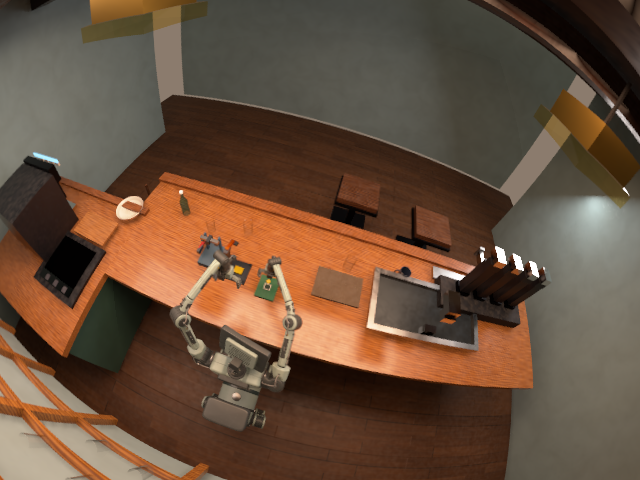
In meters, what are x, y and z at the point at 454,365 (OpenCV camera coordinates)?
(0.960, 0.896, 1.584)

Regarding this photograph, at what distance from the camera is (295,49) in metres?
3.92

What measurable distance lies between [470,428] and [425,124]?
4953 mm

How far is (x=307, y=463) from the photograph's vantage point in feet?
5.74

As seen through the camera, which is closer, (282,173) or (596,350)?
(596,350)

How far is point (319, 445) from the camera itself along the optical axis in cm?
187.0

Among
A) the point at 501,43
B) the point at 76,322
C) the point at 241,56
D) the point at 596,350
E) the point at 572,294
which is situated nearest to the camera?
the point at 76,322

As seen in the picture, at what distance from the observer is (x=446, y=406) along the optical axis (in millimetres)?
2227

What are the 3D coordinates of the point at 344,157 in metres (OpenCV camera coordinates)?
(0.416, -1.401, 4.355)

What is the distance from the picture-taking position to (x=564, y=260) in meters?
2.25

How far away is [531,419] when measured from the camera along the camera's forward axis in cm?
184.2

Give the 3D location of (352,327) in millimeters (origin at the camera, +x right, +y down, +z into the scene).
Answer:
(210, 566, 1649)

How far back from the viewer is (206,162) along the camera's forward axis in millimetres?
3683

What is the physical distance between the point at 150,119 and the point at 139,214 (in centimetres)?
277.3

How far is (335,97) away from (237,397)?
4911 millimetres

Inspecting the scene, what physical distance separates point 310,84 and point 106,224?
4.24 meters

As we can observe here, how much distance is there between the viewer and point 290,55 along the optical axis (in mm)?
4029

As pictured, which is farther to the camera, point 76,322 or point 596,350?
point 596,350

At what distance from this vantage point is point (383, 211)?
3741mm

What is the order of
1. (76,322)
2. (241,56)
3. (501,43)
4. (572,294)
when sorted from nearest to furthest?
(76,322), (572,294), (501,43), (241,56)

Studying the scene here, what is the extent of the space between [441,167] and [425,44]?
8.110 ft

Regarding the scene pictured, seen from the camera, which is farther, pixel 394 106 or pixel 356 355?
pixel 394 106

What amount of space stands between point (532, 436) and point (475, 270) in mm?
2337
